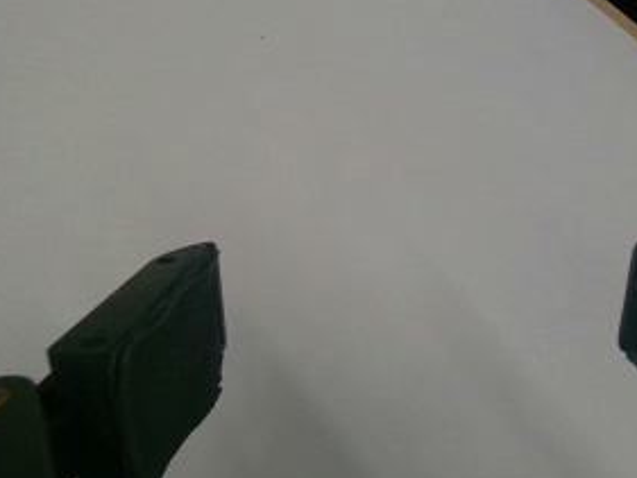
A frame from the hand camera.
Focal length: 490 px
Prompt: For the log: distance between the spot at 32,272 and the spot at 379,440?
(A) 4.2 inches
(B) 7.2 inches
(C) 2.5 inches
Response: (A) 4.2 inches

Prompt: For the log: distance between the spot at 579,78 and the spot at 329,363?
(A) 10.3 inches
(B) 7.1 inches
Response: (A) 10.3 inches

Prompt: For the log: distance between the spot at 196,379 and the spot at 486,184?
(A) 2.8 inches
(B) 6.7 inches
(C) 4.3 inches
Response: (B) 6.7 inches

Prompt: Can you tell how far the spot at 141,105 is from the camera?
(A) 7.5 inches
(B) 27.5 inches
(C) 3.9 inches
(D) 14.4 inches
Response: (A) 7.5 inches

Prompt: which one is more distant the spot at 32,272 or the spot at 196,379
(A) the spot at 196,379
(B) the spot at 32,272
Response: (B) the spot at 32,272

Prompt: Could you estimate how far the spot at 329,363 is from the camera?
(A) 47.0 inches
(B) 11.7 inches
(C) 5.9 inches
(D) 23.5 inches
Response: (C) 5.9 inches

Prompt: Out of the spot at 579,78 and the spot at 379,440, which is closer in?
(A) the spot at 579,78
(B) the spot at 379,440
Response: (B) the spot at 379,440

